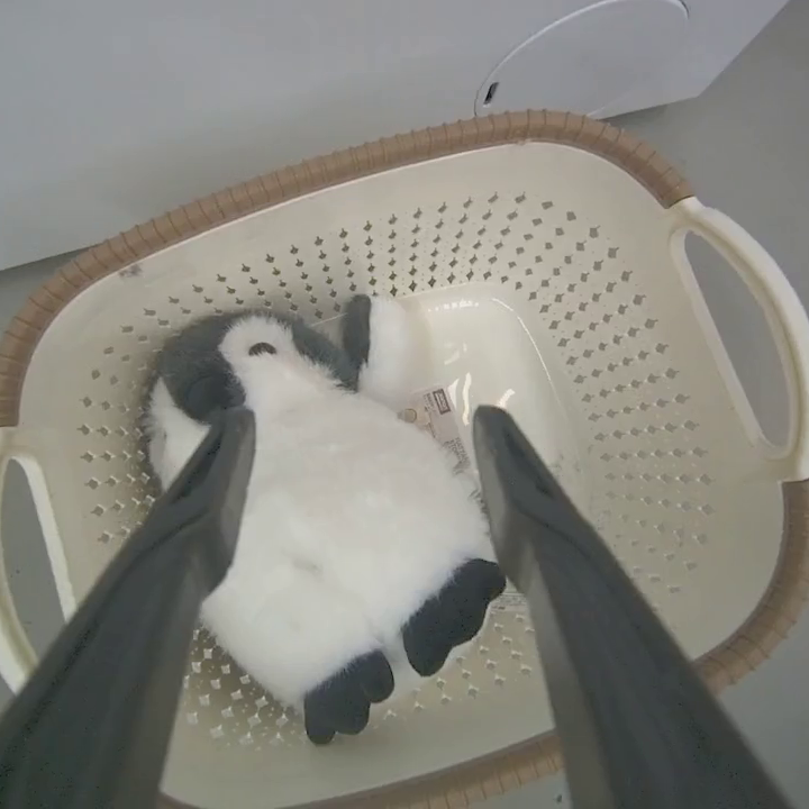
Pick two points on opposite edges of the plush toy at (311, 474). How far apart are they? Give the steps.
Physical size ~ 19.6 cm
Endpoints: (256, 310), (387, 696)
Size in the image = sqrt((387 - 256)**2 + (696 - 310)**2) = 408 px
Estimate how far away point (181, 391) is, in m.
0.269
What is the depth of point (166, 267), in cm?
24.1
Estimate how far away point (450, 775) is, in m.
0.191
